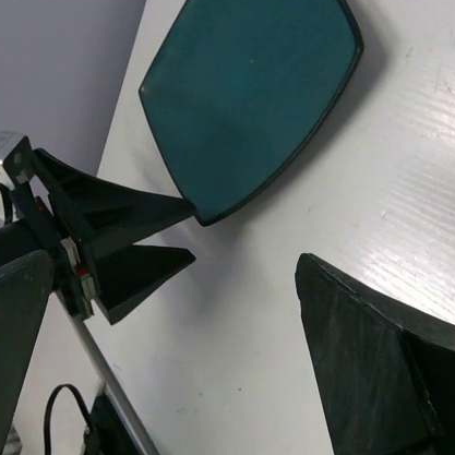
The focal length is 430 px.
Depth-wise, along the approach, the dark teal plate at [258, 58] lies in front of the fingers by 189 millimetres.
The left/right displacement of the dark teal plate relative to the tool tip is 52 millimetres to the right.
